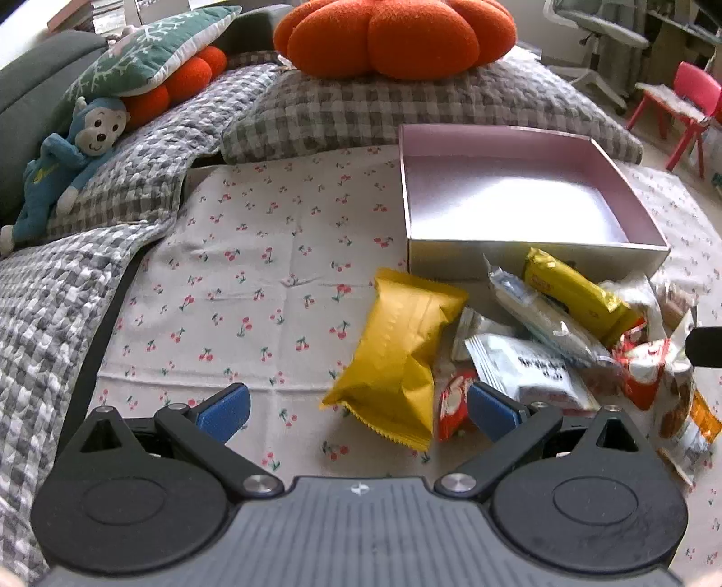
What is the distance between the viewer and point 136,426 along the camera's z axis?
0.078 metres

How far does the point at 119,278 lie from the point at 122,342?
0.212ft

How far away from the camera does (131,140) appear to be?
0.449 m

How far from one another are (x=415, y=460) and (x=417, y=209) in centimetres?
22.8

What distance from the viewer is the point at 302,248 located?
0.310 m

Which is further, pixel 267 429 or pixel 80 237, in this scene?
pixel 80 237

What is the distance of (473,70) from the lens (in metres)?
0.375

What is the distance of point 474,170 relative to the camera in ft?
1.121

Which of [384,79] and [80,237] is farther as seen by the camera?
[384,79]

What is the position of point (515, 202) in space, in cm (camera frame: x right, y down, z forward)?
(16.3, -10.8, 30.9)

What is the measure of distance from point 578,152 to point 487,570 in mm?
448

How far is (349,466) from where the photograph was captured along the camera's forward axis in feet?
0.647

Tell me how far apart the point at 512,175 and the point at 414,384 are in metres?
0.281

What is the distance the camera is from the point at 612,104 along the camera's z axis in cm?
118.0

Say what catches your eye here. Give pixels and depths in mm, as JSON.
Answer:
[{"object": "pumpkin cushion", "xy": [392, 34], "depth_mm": 292}, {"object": "gold pack", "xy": [396, 356], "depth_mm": 194}, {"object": "box", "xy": [466, 258], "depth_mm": 241}, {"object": "cloth", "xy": [271, 253], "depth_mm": 312}]

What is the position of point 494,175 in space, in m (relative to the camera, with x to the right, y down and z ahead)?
(0.154, -0.148, 0.335)

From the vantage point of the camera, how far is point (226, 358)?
0.254 metres

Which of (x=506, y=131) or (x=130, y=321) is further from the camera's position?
(x=506, y=131)
